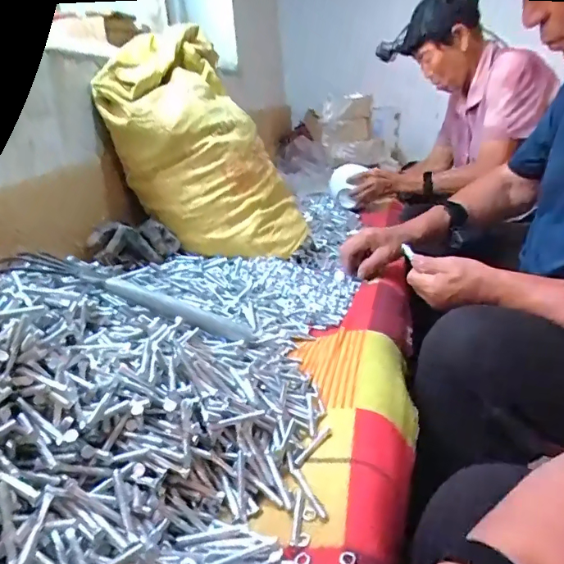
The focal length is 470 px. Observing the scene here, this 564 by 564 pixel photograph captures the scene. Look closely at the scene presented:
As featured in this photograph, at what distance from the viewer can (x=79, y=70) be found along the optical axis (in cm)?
78.8

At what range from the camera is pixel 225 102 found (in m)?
0.943

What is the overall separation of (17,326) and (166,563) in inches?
8.96

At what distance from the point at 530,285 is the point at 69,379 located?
558mm

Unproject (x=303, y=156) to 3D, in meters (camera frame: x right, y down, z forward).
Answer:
(0.119, -0.690, 2.566)

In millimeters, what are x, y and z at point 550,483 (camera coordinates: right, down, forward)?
(170, 127, 296)

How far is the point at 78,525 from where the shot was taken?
1.122 ft

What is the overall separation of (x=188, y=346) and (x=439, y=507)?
0.958ft

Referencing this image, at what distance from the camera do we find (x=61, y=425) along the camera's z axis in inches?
15.22

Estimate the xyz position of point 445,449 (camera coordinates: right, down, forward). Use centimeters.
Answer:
(21.3, 21.8, 60.9)

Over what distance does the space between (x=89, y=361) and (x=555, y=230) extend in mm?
680

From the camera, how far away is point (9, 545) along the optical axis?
0.307 m

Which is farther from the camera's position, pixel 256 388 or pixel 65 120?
pixel 65 120

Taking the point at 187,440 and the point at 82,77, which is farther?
the point at 82,77

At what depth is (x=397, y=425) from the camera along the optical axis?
53.1cm

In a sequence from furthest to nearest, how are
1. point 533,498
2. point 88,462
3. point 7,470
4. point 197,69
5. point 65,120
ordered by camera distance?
point 197,69 → point 65,120 → point 88,462 → point 7,470 → point 533,498

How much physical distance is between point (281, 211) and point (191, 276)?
0.771ft

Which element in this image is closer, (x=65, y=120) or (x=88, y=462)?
(x=88, y=462)

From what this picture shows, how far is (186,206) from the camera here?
844mm

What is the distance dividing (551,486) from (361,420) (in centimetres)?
23.3

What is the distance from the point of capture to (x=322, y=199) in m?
1.645

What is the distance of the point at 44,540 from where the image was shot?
0.321m

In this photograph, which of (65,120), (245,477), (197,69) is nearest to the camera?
(245,477)
